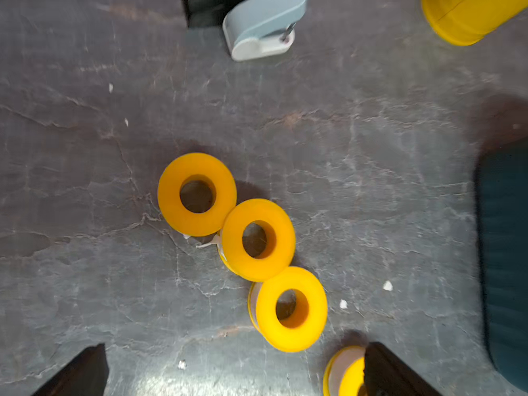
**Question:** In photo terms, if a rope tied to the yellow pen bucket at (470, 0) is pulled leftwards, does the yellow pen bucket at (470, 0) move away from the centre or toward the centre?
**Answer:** toward the centre

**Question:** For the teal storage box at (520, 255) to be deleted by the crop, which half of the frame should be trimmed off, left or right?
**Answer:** right

